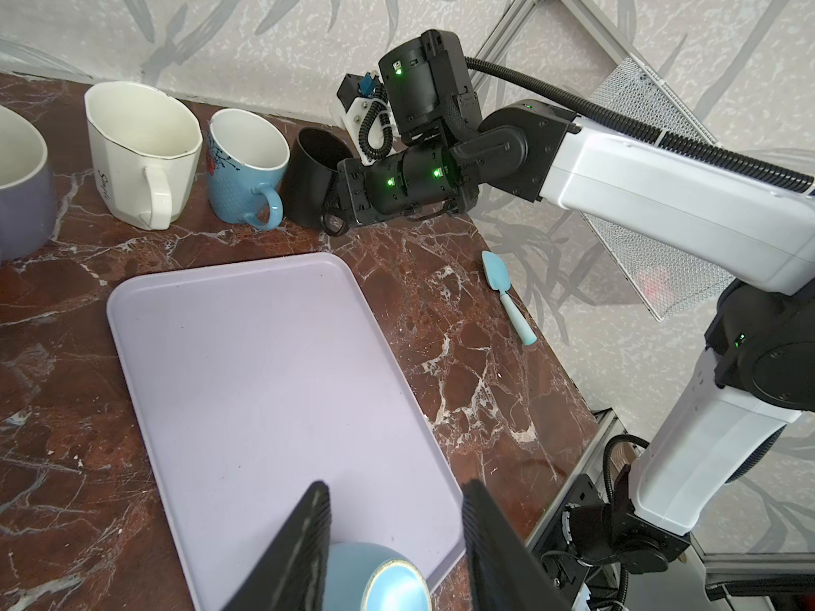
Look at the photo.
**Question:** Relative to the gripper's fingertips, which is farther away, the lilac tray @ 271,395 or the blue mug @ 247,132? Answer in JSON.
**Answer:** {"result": "blue mug"}

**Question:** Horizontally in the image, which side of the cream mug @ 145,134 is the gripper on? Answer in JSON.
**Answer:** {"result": "right"}

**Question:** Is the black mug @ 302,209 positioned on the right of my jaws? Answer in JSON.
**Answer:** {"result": false}

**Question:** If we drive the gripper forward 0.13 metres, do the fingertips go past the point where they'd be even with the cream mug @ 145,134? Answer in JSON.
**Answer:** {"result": false}

